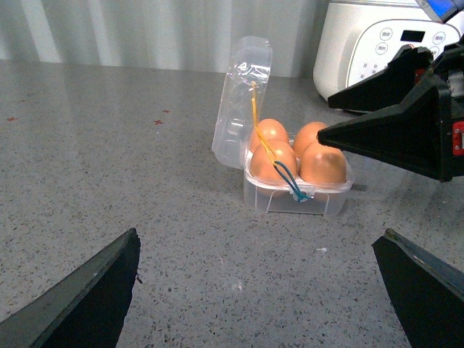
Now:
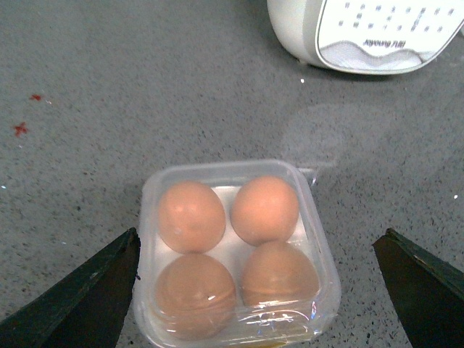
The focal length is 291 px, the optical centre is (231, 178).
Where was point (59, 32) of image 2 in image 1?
[177, 87]
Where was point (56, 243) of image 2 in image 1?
[182, 164]
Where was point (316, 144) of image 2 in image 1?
hidden
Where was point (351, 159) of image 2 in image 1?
hidden
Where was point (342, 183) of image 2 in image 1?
[364, 162]
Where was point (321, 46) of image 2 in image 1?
hidden
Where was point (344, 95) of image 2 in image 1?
hidden
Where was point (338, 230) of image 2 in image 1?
[360, 179]
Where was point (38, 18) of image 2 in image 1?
[163, 82]
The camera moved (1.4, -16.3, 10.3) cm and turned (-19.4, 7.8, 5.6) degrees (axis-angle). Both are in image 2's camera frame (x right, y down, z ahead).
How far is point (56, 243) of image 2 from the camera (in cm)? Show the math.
In image 1: (182, 164)
Lens distortion: small
Without the rotation = (182, 164) rotated by (19.4, -7.8, -5.6) degrees = (128, 65)
Disparity in y = 65 - 243 = -178 px
Pixels from centre = 65 - 178 = -113 px
Depth = (focal length * move down - pixels from centre * move ahead) / disparity = (291 * (-16.3) - (-113) * 10.3) / (-178) = (-4743.3 - (-1163.9)) / (-178) = -3579.4 / (-178) = 20.1 cm
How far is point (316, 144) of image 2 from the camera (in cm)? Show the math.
In image 1: hidden, so can't triangulate
Depth by eye ≈ 28.1 cm
